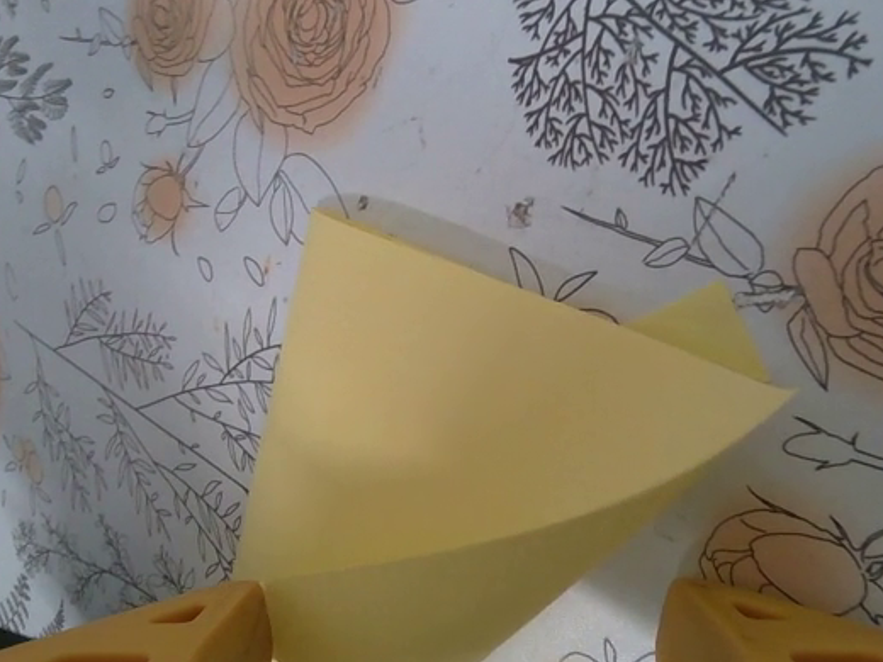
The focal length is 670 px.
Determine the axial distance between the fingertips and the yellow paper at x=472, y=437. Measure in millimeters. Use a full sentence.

The axial distance from the jaws to the yellow paper at x=472, y=437 is 20 millimeters.

